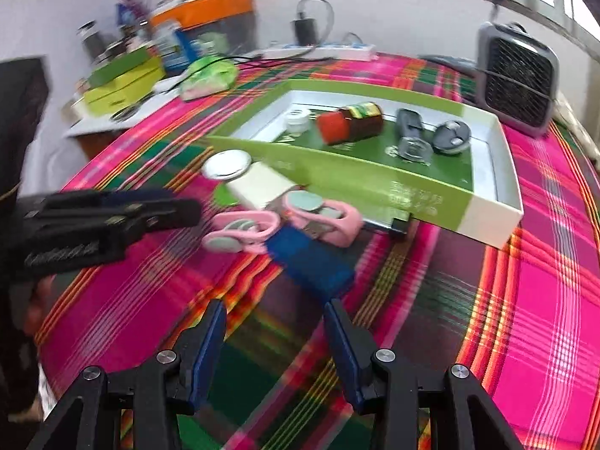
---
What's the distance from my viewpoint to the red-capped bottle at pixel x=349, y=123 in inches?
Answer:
Approx. 7.8 inches.
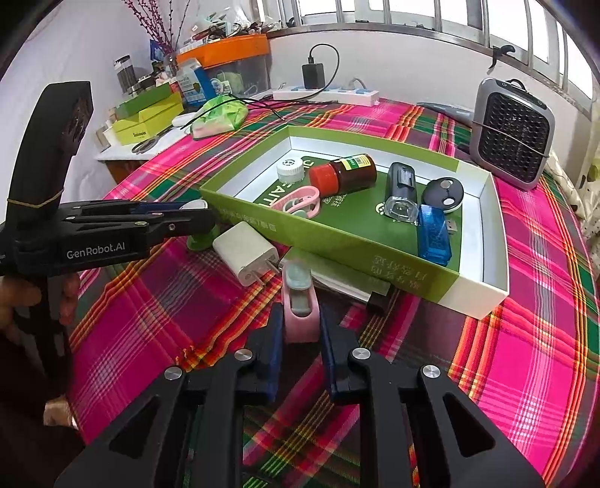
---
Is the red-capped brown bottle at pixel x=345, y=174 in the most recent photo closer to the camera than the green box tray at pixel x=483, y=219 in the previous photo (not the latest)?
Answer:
Nope.
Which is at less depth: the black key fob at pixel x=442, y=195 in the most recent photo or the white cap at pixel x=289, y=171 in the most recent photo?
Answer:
The black key fob.
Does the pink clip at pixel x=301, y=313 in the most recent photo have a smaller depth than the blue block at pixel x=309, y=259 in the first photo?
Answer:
Yep.
